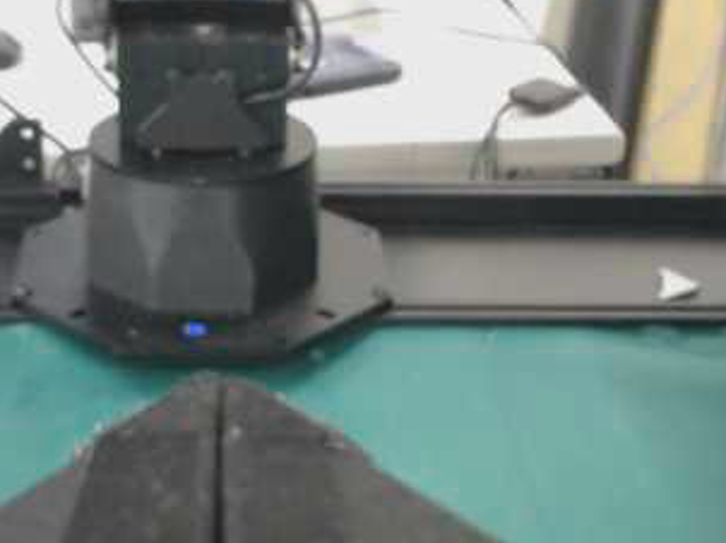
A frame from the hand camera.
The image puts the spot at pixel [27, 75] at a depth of 126.4 cm.
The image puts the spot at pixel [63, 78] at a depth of 126.2 cm.
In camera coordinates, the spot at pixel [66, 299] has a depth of 80.4 cm.
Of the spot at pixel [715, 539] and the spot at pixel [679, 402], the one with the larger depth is the spot at pixel [679, 402].
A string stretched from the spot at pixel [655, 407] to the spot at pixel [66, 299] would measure 30.1 cm.
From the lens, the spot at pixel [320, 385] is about 76.2 cm away.
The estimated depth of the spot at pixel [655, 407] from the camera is 76.2 cm.
